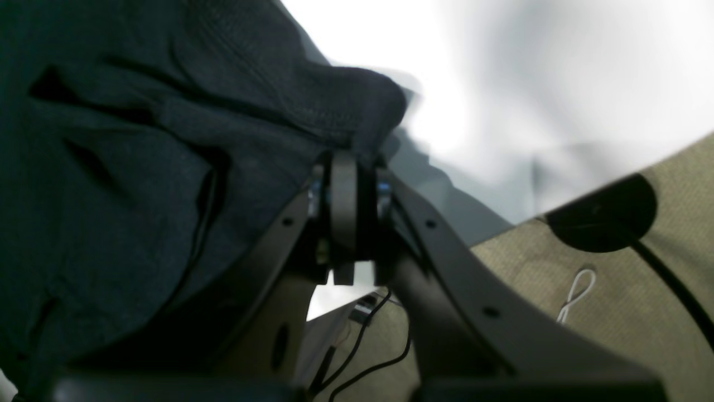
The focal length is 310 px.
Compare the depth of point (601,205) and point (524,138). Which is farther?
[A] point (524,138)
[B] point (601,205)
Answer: [B] point (601,205)
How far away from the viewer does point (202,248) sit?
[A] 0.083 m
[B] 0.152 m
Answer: [B] 0.152 m
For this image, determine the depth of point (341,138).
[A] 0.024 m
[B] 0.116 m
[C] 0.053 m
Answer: [B] 0.116 m
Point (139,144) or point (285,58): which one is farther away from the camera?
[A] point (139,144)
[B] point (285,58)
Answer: [A] point (139,144)
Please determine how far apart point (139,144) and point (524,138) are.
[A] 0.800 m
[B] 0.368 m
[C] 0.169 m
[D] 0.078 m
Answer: [C] 0.169 m
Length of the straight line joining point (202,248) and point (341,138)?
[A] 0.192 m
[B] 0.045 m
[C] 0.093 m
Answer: [C] 0.093 m
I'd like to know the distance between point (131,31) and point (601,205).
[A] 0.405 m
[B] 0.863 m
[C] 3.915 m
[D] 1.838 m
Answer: [B] 0.863 m
